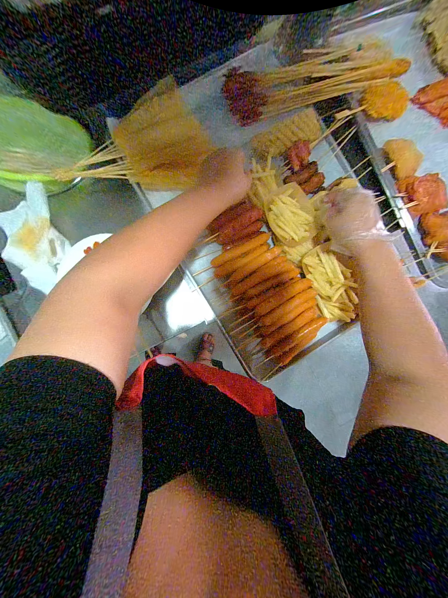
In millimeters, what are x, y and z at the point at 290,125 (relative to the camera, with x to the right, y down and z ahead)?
(137, -355, 400)

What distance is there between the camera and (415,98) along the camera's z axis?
44.0 cm

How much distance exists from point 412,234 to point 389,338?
0.253m

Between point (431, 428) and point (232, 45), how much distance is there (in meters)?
0.672

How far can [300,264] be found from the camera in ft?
1.234

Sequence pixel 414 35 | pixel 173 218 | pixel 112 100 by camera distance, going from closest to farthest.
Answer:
pixel 173 218, pixel 112 100, pixel 414 35

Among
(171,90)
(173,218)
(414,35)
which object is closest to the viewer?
(173,218)

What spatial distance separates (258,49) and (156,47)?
0.194 m

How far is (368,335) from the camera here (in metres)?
0.297

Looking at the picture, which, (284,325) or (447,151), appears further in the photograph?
(447,151)

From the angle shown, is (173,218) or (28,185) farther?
(28,185)

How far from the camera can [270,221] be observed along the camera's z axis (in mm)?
370

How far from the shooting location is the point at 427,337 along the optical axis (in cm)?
24.2

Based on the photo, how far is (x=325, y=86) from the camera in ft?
1.277

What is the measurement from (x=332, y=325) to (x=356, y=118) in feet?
1.342

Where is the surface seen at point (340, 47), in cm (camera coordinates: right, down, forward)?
(22.2, -47.9, 37.0)

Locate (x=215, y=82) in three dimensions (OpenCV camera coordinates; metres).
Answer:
(-0.016, -0.421, 0.380)

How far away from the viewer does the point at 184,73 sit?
36.0 cm

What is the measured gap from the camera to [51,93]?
28.8 cm

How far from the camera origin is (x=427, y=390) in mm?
233

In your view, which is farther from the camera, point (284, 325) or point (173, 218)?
point (284, 325)

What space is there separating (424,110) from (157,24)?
1.875 feet

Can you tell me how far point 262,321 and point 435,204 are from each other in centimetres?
42.9
